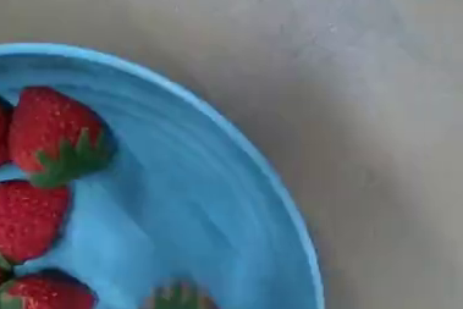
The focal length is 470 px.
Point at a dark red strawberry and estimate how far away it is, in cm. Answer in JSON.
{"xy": [60, 141], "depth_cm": 15.3}
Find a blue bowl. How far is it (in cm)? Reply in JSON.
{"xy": [191, 204], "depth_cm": 18.0}
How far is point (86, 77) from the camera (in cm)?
16.1
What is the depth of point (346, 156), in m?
0.174
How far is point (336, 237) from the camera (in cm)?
18.4
